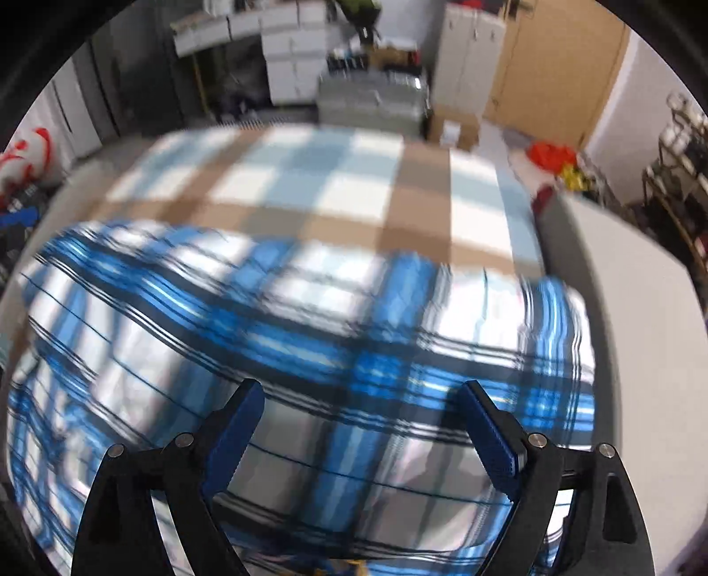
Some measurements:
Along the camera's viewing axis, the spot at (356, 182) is 25.7 centimetres out.
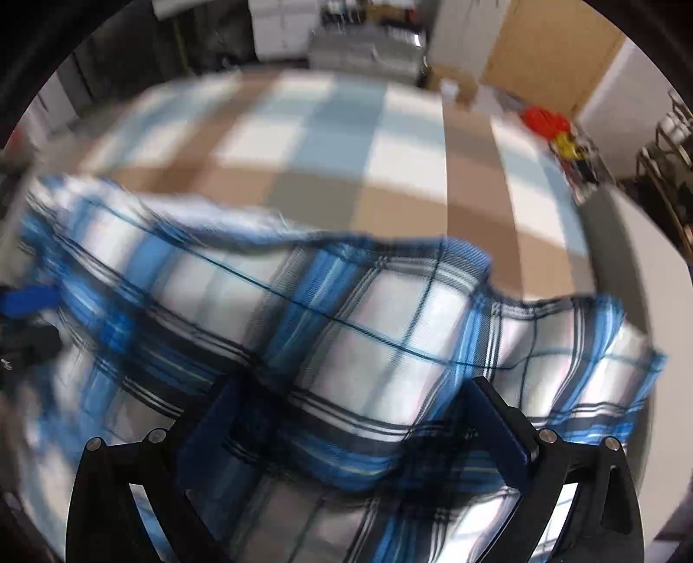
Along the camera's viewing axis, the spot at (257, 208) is 16.4 centimetres out.
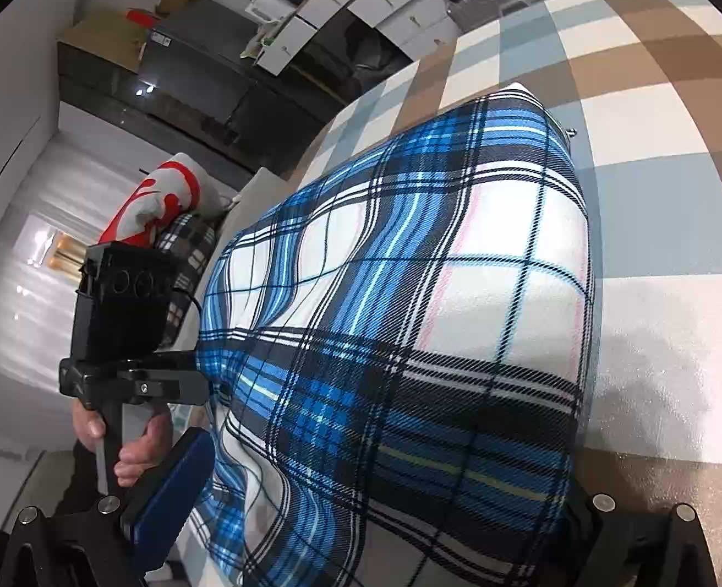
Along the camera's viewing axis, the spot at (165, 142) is 210.4 centimetres out.
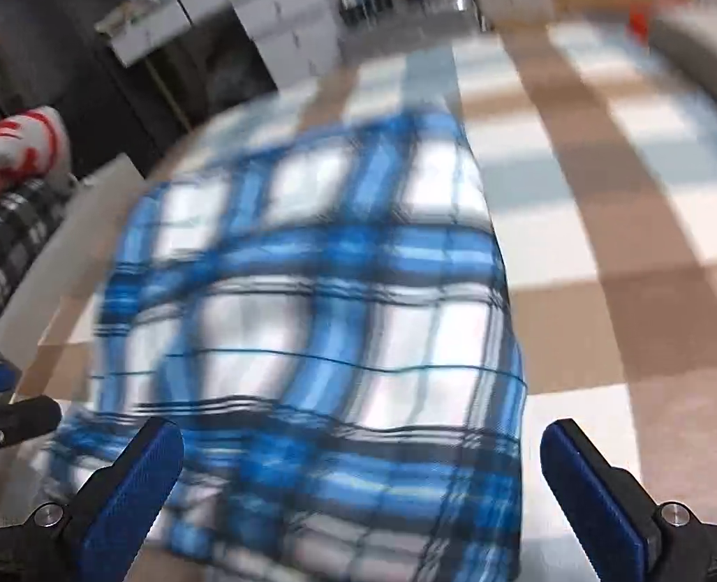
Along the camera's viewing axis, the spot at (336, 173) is 22.4 centimetres out.
